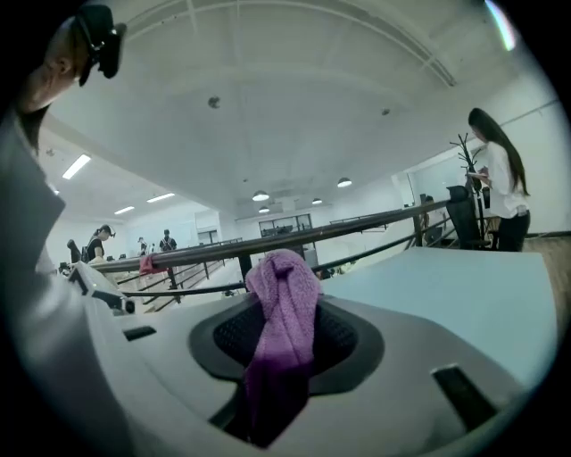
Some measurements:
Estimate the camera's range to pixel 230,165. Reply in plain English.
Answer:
The z-distance from the camera to pixel 230,165 is 3.954 meters.
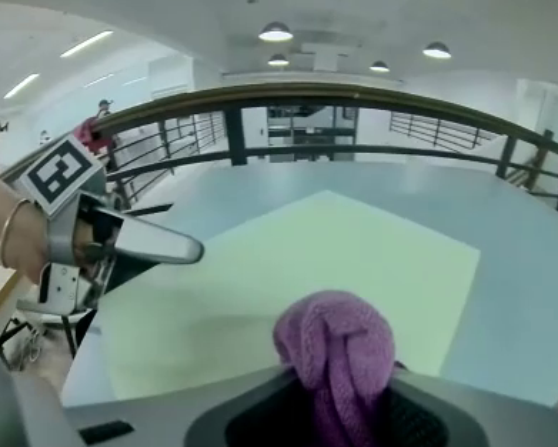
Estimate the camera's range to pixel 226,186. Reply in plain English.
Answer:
The z-distance from the camera to pixel 226,186 is 0.598 meters.
